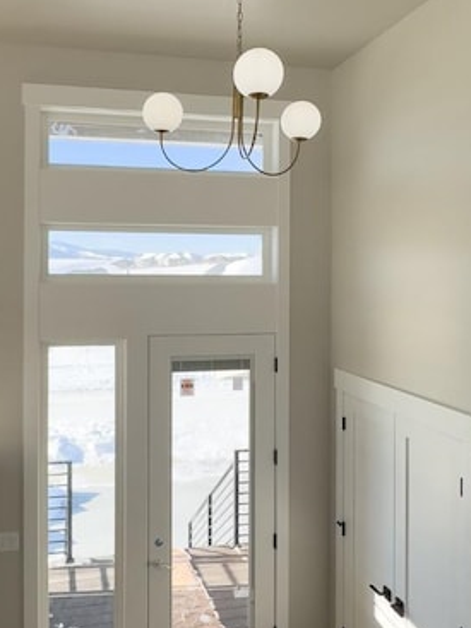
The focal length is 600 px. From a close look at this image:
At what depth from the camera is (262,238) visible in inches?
163

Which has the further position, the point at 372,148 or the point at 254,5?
the point at 372,148

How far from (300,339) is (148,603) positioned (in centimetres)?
195

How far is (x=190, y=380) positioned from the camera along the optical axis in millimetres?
3992

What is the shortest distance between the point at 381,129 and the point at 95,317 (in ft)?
6.80

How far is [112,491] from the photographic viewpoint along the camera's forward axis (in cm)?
387

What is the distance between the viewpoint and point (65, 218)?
11.9 feet

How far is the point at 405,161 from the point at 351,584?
262cm

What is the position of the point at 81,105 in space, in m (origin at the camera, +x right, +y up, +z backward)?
(-0.97, 1.31, -3.56)

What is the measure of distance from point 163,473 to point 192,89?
2.49 metres

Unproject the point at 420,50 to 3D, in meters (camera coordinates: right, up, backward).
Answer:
(0.94, 1.38, -3.12)

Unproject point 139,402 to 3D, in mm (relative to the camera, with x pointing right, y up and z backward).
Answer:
(-634, -551, -3848)

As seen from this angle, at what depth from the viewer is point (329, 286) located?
419cm

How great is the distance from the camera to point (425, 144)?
3.11 meters

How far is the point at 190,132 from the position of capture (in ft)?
12.9

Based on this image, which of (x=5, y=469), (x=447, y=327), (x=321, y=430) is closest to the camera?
(x=447, y=327)

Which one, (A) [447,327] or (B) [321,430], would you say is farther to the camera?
(B) [321,430]

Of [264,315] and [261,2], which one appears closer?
[261,2]

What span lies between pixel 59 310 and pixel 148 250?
0.69 meters

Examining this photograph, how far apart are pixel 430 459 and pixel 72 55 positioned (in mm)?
3075

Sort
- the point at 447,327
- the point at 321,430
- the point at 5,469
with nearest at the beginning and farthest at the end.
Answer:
the point at 447,327 → the point at 5,469 → the point at 321,430

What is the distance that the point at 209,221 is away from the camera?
3923mm

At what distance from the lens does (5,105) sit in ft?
11.4
